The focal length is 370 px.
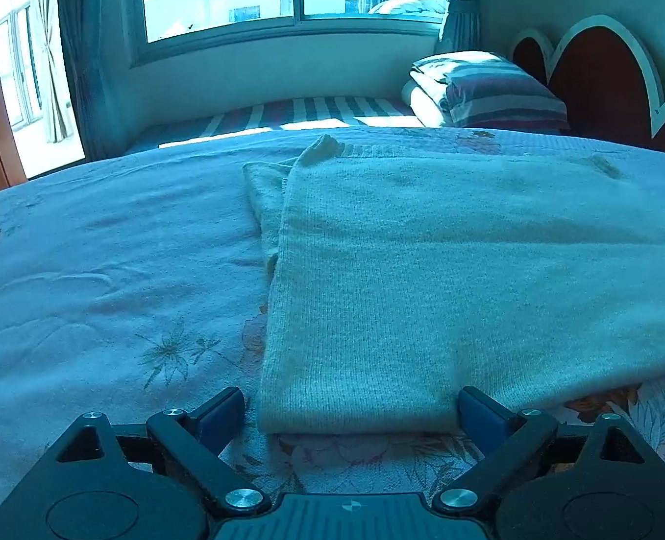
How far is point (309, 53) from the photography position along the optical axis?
158.8 centimetres

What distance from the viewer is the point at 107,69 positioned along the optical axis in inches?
55.38

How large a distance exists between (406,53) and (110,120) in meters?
1.517

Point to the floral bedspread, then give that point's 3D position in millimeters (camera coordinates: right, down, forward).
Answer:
[82, 270], at (-190, -5, 232)

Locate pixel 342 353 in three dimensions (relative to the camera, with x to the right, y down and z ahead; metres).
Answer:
(0.004, 0.037, 0.160)

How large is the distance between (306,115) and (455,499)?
1.623 m

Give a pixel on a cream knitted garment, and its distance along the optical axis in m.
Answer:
[450, 279], 0.191 m

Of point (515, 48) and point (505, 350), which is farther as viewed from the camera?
point (515, 48)

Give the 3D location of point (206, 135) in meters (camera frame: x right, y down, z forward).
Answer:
(-0.539, -0.580, 1.428)

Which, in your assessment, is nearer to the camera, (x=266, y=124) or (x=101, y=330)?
(x=101, y=330)

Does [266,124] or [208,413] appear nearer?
[208,413]

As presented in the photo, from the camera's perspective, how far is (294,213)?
0.742 feet

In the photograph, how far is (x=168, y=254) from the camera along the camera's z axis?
9.33 inches

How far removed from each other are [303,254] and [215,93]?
1.777 metres

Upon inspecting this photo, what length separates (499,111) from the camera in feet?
3.586

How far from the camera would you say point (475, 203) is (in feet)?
0.796

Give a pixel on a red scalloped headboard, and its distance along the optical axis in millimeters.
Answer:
(611, 88), 945 millimeters

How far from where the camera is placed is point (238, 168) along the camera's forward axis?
33.9 cm

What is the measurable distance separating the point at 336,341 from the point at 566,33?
1.724 m

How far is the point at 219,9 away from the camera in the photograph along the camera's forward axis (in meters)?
1.520
